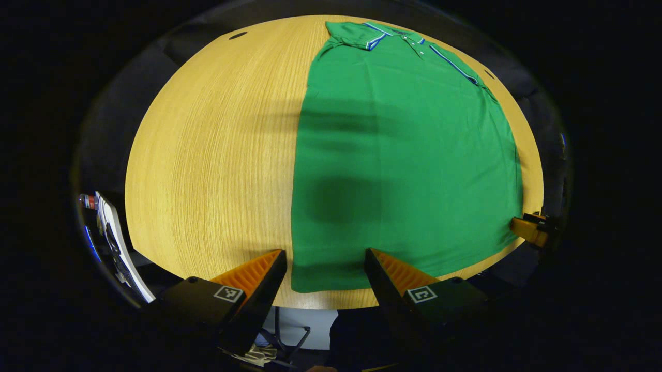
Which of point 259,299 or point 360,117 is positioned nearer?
point 259,299

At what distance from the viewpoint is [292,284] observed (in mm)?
128

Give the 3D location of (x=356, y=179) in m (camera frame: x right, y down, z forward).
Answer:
(0.023, -0.011, 0.138)

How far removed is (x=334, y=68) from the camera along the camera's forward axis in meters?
0.150

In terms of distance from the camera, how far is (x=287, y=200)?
13.2 centimetres

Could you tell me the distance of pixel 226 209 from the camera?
0.129 meters

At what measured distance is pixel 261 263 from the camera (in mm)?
102

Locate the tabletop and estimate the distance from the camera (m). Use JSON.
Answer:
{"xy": [206, 170], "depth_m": 0.131}

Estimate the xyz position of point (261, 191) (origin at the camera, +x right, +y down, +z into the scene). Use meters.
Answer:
(-0.057, 0.002, 0.132)

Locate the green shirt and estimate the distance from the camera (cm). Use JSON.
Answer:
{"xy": [402, 165], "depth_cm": 14.2}

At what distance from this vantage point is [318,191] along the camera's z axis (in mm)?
136

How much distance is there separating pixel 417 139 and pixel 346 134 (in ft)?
0.245

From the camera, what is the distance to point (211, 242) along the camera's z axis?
0.412ft

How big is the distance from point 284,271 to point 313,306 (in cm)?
5.8

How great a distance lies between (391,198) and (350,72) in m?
0.172

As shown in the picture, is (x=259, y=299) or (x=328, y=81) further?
(x=328, y=81)

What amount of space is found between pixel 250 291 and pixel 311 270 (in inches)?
2.73

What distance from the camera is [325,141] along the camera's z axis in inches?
5.50

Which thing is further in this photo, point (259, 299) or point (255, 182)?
point (255, 182)
